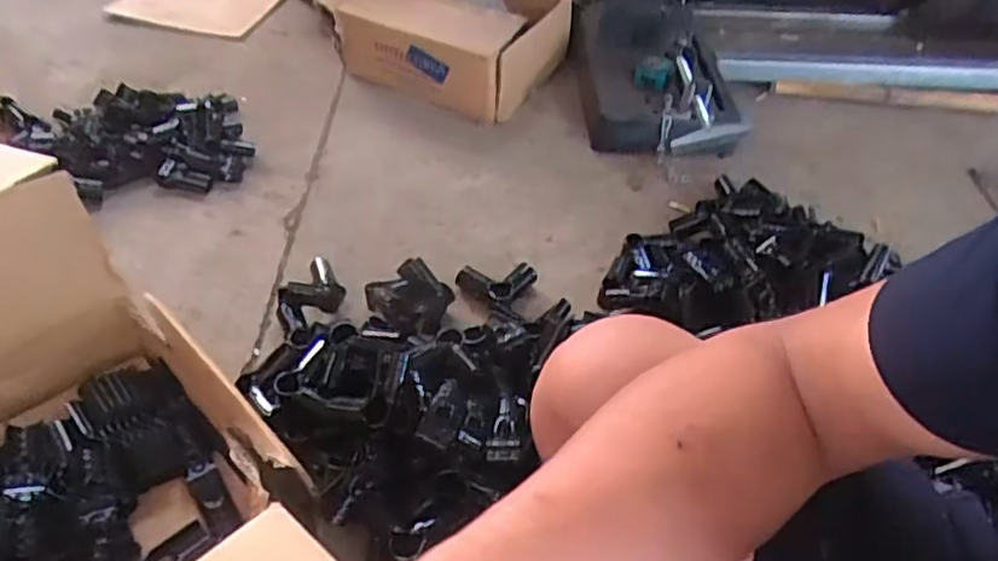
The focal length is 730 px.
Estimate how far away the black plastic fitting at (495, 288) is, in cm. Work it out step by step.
Edge pixels: (455, 282), (537, 277)
True span ≈ 11.2 cm
Span in the image = √((537 − 455)² + (282 − 277)²) = 82 px
Depth = focal length × true span / span in the image = 730 × 11.2 / 82 = 99.7 cm
